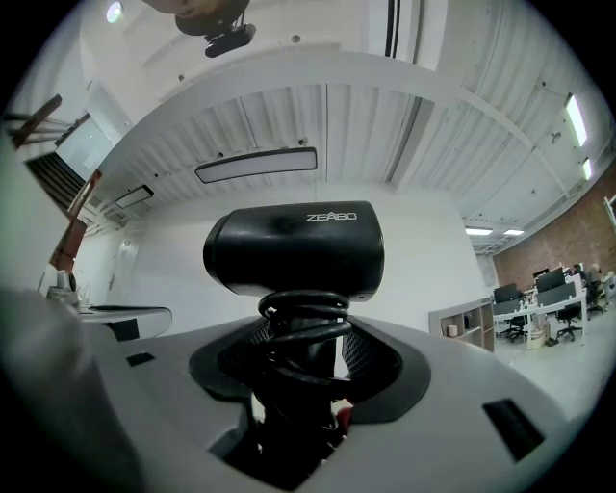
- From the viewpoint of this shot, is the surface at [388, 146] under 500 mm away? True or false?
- False
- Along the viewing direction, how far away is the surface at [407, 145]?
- 1067 mm
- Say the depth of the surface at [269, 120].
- 1033 mm
